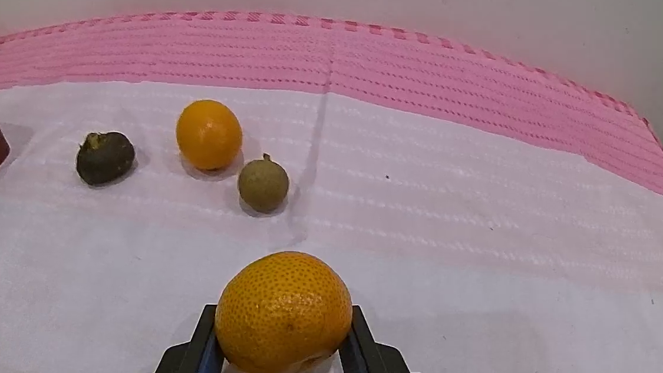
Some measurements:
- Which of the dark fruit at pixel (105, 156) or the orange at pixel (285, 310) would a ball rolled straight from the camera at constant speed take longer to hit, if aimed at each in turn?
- The dark fruit.
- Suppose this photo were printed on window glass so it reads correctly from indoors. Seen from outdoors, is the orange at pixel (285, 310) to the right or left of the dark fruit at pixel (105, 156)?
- Left.
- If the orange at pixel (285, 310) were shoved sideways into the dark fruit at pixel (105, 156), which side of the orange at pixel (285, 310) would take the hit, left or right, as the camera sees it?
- Left.
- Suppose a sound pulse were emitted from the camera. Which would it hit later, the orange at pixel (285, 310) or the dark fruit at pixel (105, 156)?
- The dark fruit.
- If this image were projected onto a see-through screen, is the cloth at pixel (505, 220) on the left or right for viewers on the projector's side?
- Right.
